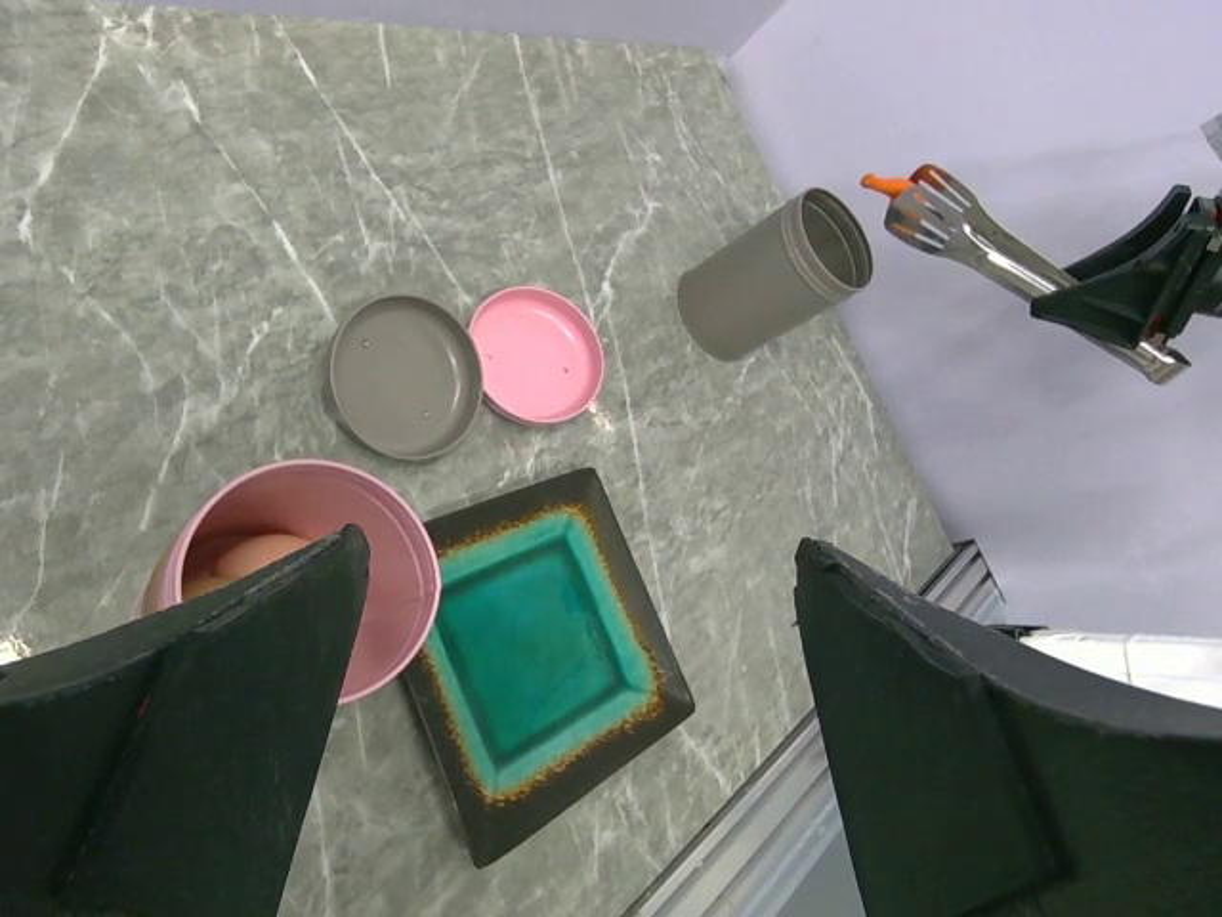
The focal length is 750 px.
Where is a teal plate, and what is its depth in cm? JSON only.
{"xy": [545, 679], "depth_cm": 52.0}
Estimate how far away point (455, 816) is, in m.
0.465
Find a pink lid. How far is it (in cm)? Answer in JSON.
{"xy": [537, 342], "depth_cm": 61.0}
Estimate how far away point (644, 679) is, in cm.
56.5
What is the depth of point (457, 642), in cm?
48.9
